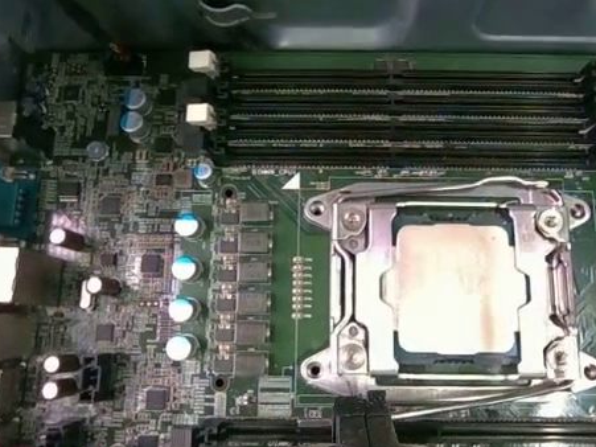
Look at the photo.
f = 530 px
Q: The spot at pixel x=234, y=87 is less than 0.1m from camera, true?
A: no
Q: What distance is the spot at pixel x=331, y=402 from the camera at (m)?
A: Its depth is about 0.175m.
Q: How far off is the spot at pixel x=567, y=257 from the spot at pixel x=534, y=197 (m)?
A: Looks like 0.023m.
